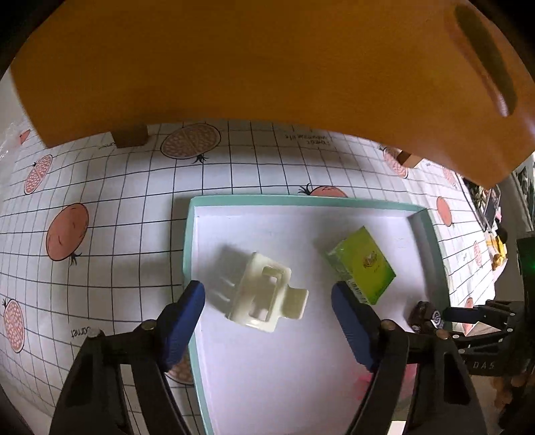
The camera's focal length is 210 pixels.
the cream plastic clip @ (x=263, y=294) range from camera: 15.3 cm.
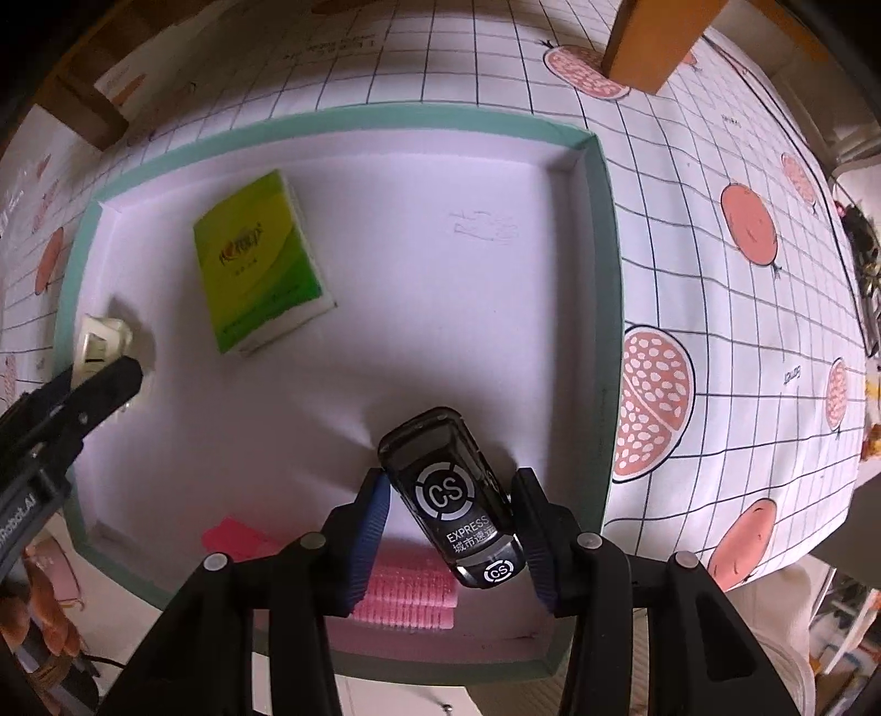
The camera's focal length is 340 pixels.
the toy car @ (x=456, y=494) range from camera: 10.4 cm.
